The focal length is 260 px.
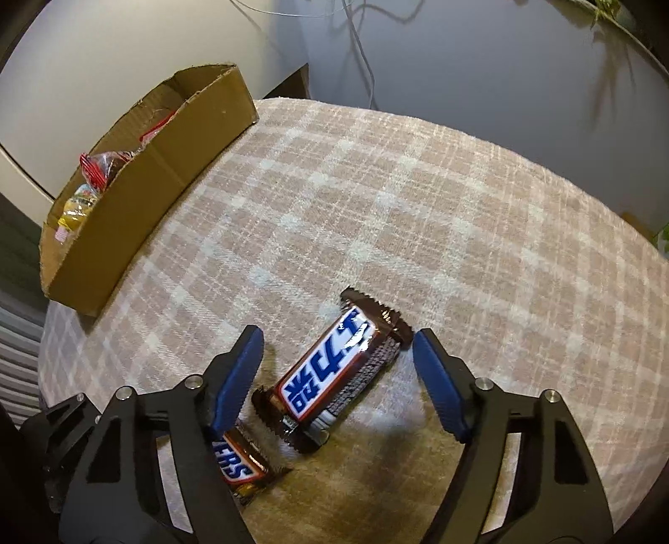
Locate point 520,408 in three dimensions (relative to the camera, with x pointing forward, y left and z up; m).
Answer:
(0.058, -0.060, -0.045)

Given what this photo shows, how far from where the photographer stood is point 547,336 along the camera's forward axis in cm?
10.6

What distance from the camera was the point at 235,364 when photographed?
86mm

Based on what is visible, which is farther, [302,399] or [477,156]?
[477,156]

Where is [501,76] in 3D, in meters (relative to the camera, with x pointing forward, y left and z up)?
(0.327, -0.343, 0.396)

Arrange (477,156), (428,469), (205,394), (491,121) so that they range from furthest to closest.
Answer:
(491,121) → (477,156) → (428,469) → (205,394)

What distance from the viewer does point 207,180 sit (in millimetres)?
190

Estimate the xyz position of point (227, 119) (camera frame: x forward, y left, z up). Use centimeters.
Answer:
(18.3, 9.4, 13.3)

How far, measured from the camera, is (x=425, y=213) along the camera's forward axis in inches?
5.77

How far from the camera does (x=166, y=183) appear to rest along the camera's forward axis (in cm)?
16.8

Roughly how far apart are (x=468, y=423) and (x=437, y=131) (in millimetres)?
199

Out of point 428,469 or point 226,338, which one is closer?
point 428,469

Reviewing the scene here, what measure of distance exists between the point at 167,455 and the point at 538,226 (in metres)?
0.284

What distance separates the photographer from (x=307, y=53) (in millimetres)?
493

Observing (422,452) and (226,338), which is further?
(226,338)

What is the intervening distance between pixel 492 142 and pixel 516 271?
0.551m

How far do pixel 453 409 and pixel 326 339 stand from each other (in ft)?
0.200

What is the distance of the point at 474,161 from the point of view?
6.14 inches

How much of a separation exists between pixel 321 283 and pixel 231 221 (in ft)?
0.267

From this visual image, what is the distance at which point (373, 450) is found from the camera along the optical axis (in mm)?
103

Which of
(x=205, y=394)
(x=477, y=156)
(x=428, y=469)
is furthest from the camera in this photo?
(x=477, y=156)

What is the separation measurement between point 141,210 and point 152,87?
0.279 metres

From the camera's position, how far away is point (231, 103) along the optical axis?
0.175 meters
